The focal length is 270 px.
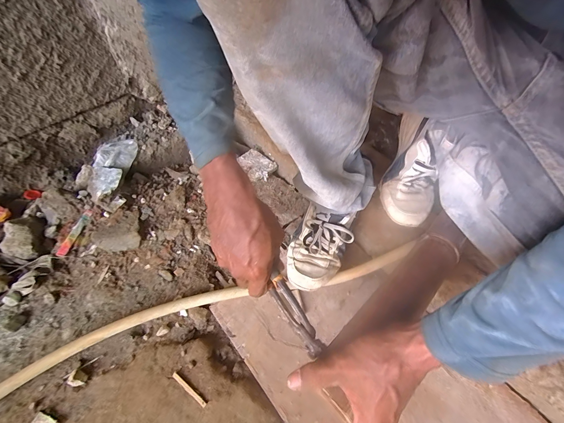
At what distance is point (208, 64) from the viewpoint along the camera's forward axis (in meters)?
0.299

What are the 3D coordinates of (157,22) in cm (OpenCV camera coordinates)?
(-12.8, -19.5, 28.2)

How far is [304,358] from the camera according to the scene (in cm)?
43.6

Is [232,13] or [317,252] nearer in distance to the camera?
[232,13]

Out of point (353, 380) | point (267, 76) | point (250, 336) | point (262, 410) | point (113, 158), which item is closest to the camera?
point (267, 76)

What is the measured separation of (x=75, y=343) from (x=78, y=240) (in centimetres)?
19.2

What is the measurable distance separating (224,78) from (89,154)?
1.745 ft

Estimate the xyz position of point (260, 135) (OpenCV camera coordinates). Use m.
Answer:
(-0.051, -0.178, 0.643)

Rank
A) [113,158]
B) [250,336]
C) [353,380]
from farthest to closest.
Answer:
[113,158] → [250,336] → [353,380]

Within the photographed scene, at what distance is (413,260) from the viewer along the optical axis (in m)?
0.391

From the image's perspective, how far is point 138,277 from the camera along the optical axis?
504 mm

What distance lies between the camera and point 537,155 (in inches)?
10.11

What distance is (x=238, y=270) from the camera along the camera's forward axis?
0.320 m

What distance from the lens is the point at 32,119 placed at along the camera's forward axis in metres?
0.537

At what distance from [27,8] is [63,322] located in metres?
0.508

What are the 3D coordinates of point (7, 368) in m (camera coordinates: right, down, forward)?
(-0.422, 0.242, 0.420)

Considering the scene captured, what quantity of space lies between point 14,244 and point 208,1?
58.5 cm

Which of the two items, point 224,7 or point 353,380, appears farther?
point 353,380

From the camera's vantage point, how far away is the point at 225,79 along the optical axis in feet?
1.020

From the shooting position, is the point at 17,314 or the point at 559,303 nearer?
the point at 559,303

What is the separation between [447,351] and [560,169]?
0.634 ft

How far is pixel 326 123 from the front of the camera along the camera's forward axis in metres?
0.246

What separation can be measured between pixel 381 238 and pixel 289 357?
26.0cm
